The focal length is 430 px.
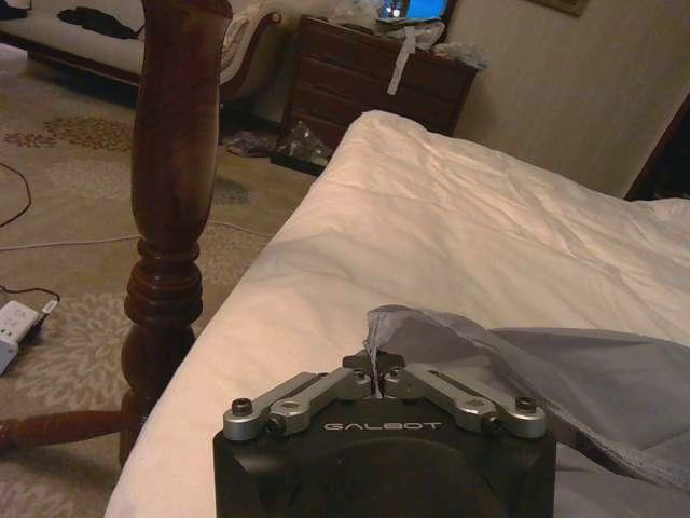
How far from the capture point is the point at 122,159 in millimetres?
2170

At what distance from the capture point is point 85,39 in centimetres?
267.9

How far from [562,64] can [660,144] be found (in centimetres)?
98.0

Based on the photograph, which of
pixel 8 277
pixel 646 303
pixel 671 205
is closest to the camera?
pixel 646 303

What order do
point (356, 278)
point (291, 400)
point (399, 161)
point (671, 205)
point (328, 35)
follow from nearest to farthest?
point (291, 400) → point (356, 278) → point (399, 161) → point (671, 205) → point (328, 35)

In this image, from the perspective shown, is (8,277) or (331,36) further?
(331,36)

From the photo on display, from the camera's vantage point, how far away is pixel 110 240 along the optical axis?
1509 mm

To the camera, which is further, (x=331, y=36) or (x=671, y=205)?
(x=331, y=36)

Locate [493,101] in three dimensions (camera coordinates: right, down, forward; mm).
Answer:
(1137, -1254, 3275)

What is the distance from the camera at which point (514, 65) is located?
3148 mm

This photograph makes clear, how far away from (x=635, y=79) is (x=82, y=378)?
3837 millimetres

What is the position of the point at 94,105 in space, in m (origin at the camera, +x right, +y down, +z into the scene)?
(-1.695, -1.065, 2.831)

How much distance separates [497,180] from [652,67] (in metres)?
2.963

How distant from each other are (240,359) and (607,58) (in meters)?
3.748

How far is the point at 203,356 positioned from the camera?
0.975 feet

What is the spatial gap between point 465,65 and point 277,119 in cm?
151.7

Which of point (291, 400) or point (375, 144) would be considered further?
point (375, 144)

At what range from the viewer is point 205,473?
214 millimetres

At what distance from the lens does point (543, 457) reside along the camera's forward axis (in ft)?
0.358

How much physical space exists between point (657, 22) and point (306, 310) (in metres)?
3.808

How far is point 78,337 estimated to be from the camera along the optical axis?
3.560 ft

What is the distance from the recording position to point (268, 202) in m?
2.211

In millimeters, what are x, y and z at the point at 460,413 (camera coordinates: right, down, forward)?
(31, 41, 116)
